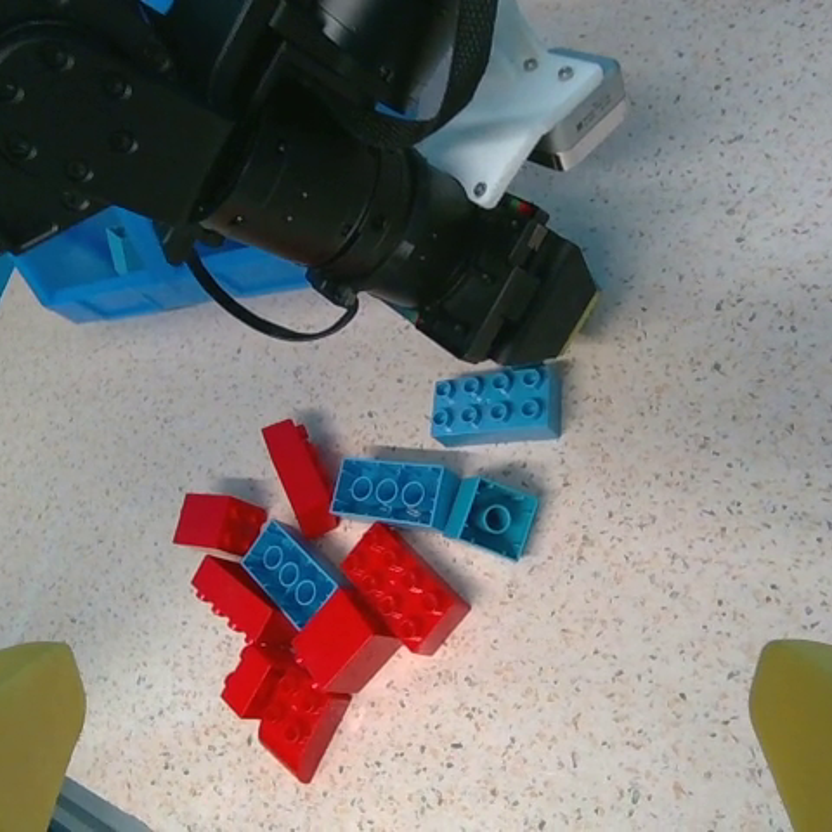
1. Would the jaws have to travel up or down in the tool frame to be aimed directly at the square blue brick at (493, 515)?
down
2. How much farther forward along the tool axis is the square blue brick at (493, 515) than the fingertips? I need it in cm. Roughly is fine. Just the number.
20
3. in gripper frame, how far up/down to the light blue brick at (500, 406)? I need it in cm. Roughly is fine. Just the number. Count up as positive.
-7
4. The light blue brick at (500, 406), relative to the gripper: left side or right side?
right
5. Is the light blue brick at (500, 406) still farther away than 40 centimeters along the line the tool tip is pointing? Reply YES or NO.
NO
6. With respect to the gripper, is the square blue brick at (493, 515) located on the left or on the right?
right
